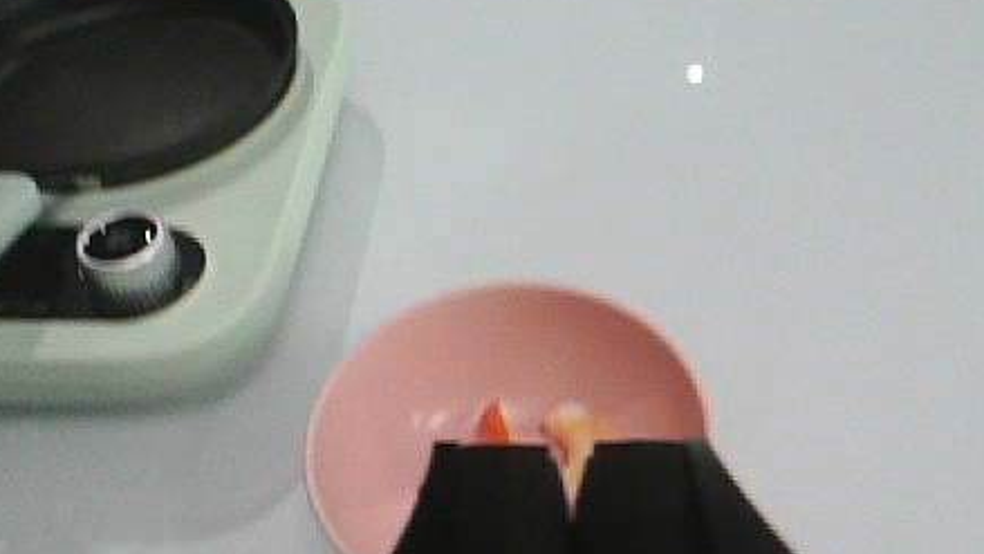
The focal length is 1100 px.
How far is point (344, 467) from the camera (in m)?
0.376
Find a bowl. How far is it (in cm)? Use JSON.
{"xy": [424, 422], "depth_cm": 41.2}
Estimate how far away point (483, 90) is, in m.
0.593
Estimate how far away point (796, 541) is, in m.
0.402
